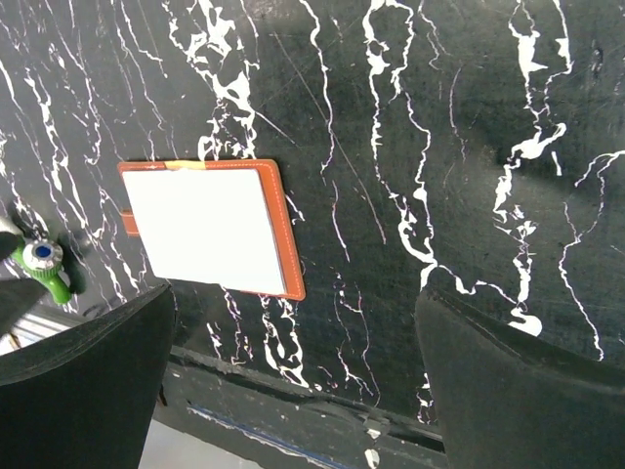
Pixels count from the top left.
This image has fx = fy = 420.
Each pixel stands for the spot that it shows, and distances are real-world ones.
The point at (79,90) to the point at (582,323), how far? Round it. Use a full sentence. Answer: The estimated distance from the point at (582,323) to the point at (79,90) is 37 cm.
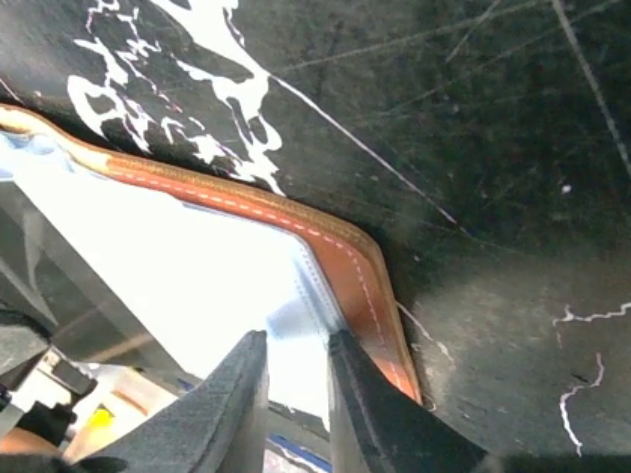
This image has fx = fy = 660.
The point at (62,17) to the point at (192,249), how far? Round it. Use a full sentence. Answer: The estimated distance from the point at (192,249) to the point at (62,17) is 5 cm.
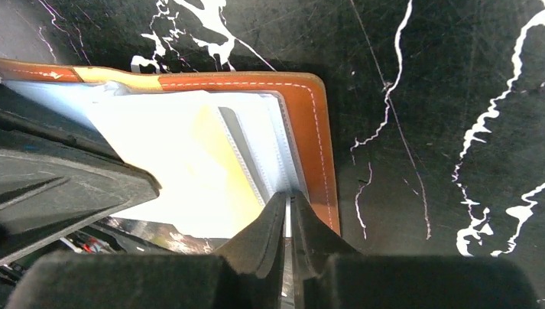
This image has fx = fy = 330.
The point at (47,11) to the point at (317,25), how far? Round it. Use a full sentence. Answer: The estimated distance from the point at (317,25) to the point at (47,11) is 12 cm.
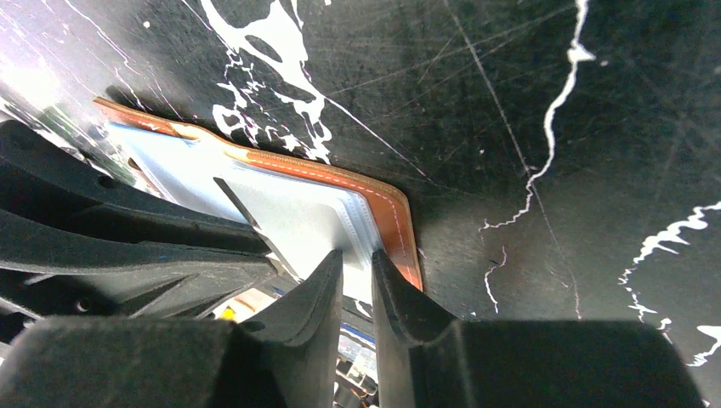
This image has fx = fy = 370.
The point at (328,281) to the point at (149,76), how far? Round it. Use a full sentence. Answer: The estimated distance from the point at (149,76) to the point at (328,281) is 10 cm.
